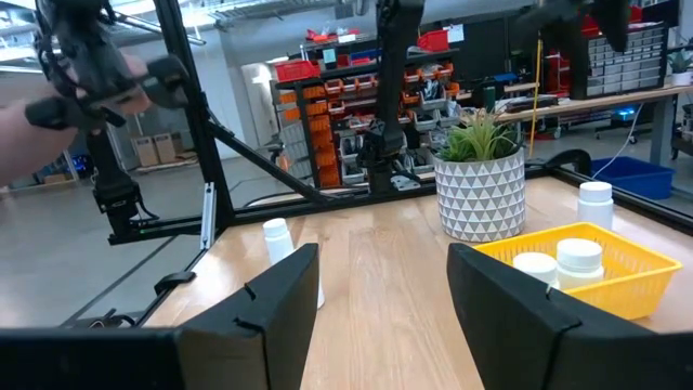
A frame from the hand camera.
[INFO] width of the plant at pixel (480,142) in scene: 3.6 in
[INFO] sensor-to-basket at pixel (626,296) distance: 12.3 in
